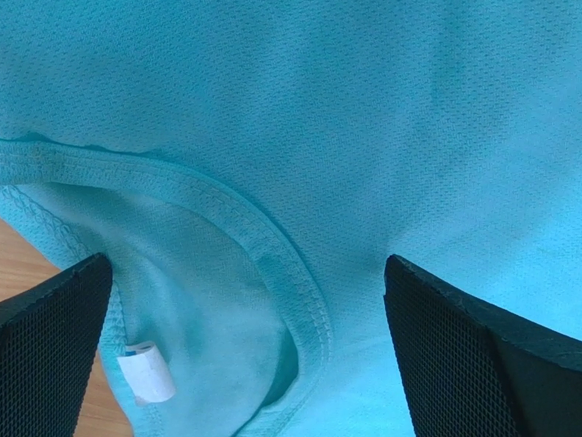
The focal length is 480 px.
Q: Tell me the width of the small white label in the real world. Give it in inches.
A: 0.7 in
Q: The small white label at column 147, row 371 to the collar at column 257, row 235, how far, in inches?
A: 2.6 in
